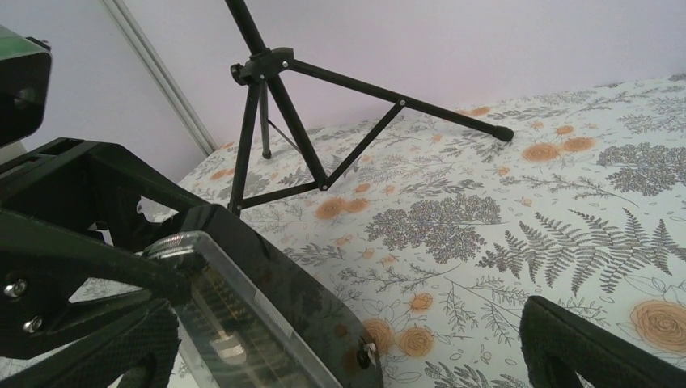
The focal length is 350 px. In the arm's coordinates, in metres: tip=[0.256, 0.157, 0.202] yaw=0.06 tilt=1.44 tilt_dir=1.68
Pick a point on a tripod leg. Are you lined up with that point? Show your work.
Tripod leg: pixel (253, 89)
Where the gripper would land, going straight down: below the picture
Offset right in the picture ≈ -0.116 m
Offset up in the picture ≈ 0.328 m
Picture right, in the arm's axes = (cos(yaw), sin(yaw)) = (cos(0.06), sin(0.06)) = (0.998, 0.060)
Picture up, in the arm's axes = (-sin(yaw), cos(yaw)) = (-0.060, 0.998)
Move = offset right × picture right + offset up × picture up = -0.116 × (0.998, 0.060) + 0.328 × (-0.060, 0.998) = (-0.135, 0.320) m
Target = tip + move = (0.256, 0.157) + (-0.135, 0.320) = (0.121, 0.477) m
Distance to move = √((-0.135)² + 0.320²) = 0.347 m
Lined up (within 0.02 m)? 0.347 ≥ 0.02, so no
